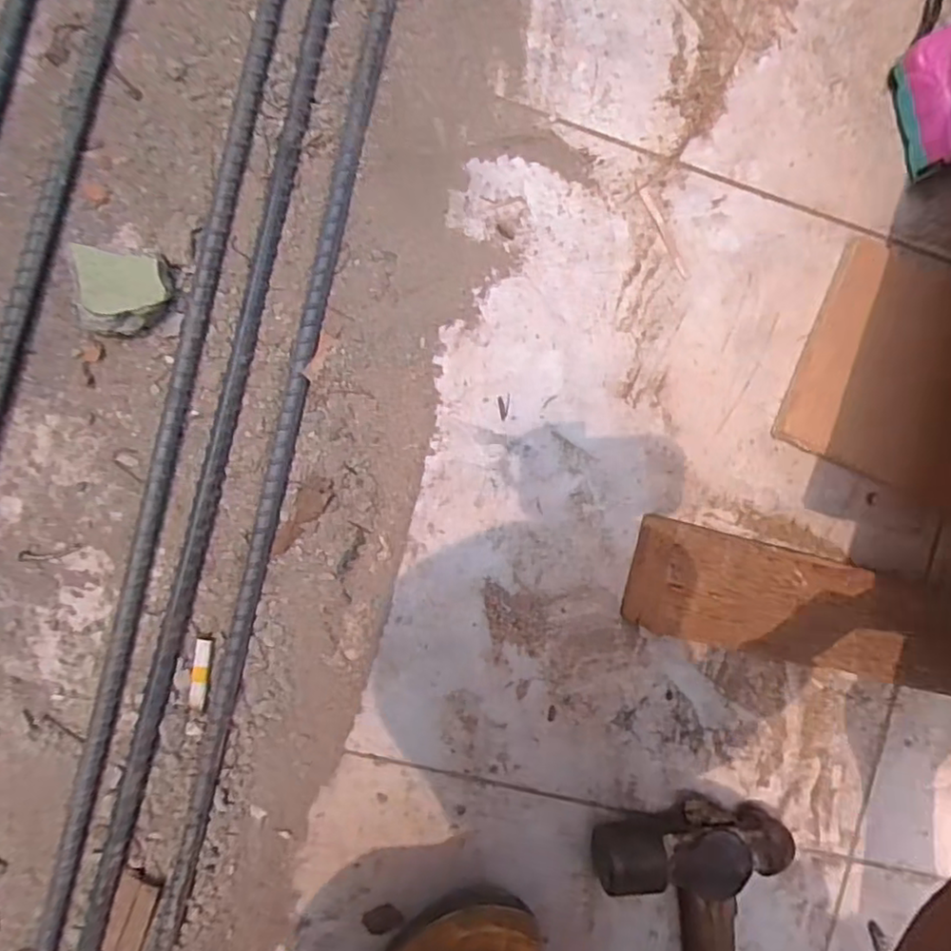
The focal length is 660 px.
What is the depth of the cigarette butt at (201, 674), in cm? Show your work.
Endpoints: (205, 637), (194, 710)
Real size ≈ 4.2 cm
Apparent size = √((205 - 194)² + (710 - 637)²) = 74 px
Distance = focal length × real size / apparent size = 660 × 4.2 / 74 = 37.5 cm
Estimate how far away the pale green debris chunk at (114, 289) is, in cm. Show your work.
Endpoints: (74, 289), (173, 289)
Real size ≈ 5.2 cm
Apparent size = 173 - 74 = 99 px
Distance = focal length × real size / apparent size = 660 × 5.2 / 99 = 34.7 cm
